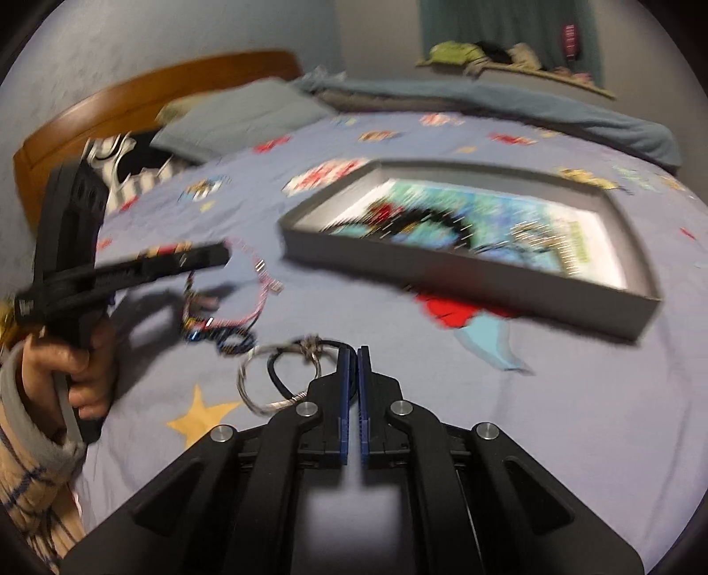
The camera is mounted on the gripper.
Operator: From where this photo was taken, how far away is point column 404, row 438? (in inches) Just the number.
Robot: 2.8
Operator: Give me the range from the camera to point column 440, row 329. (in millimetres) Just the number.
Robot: 146
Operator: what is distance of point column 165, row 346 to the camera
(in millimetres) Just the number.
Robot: 169
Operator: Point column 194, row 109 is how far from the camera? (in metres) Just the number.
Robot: 0.739
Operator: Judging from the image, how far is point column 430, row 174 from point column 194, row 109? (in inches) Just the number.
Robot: 38.6
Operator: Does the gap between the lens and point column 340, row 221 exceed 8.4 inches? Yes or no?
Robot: Yes.
